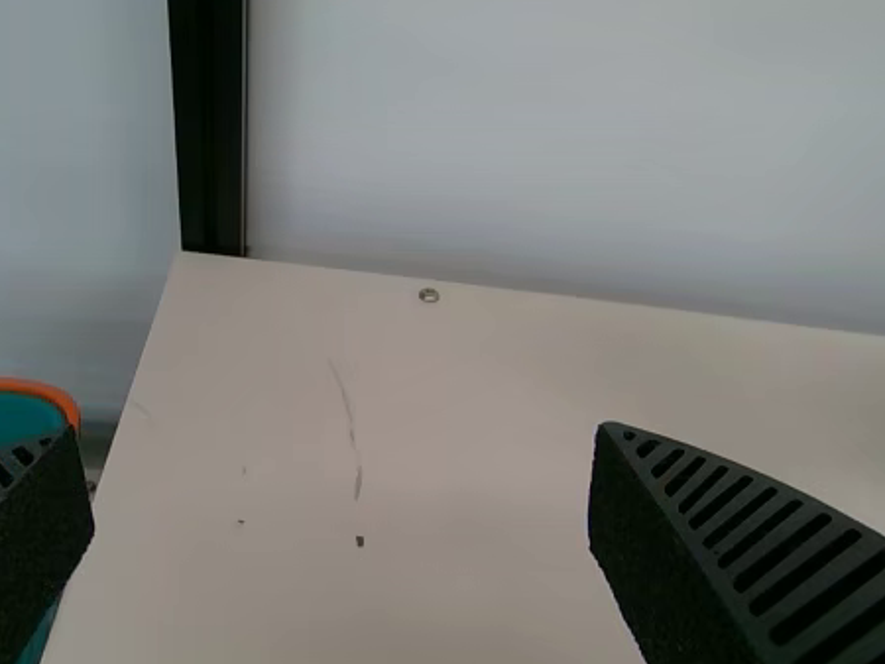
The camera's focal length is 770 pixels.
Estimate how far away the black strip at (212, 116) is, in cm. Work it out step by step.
Physical size ≈ 4.0 cm
Edge pixels: (176, 116), (244, 116)
Size in the image = 244 − 176 = 68 px
Depth = focal length × physical size ÷ size in the image = 770 × 4.0 ÷ 68 = 45.3 cm
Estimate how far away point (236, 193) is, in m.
0.494
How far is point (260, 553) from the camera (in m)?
0.361
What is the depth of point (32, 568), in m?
0.113
